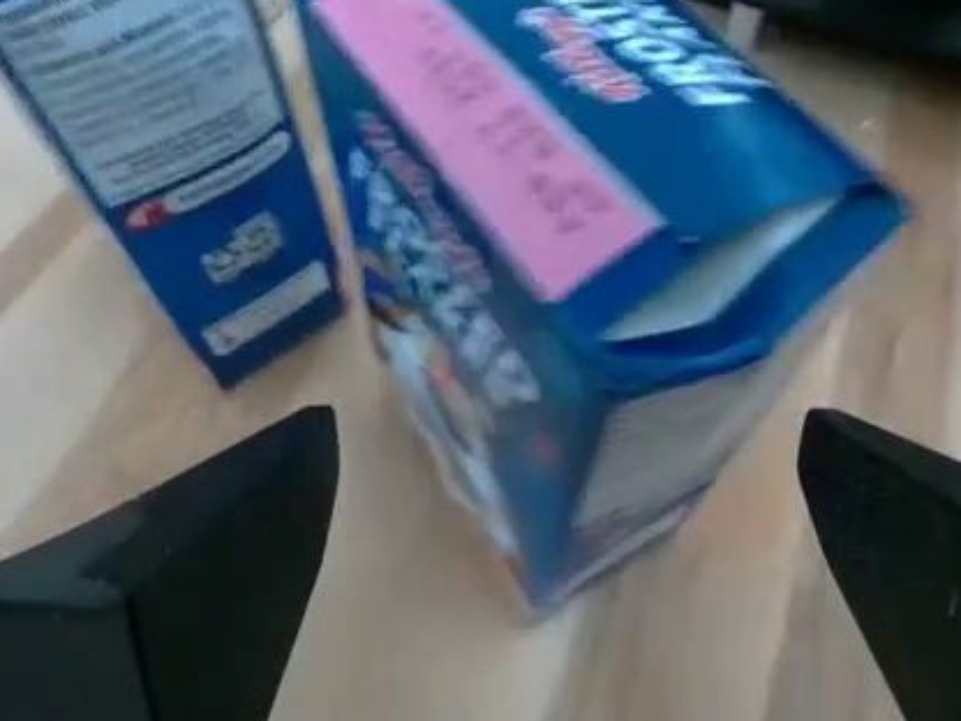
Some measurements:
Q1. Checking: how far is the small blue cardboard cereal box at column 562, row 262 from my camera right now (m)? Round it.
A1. 0.07 m.

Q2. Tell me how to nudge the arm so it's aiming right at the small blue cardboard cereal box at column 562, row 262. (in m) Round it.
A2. 0.00 m left, 0.03 m up.

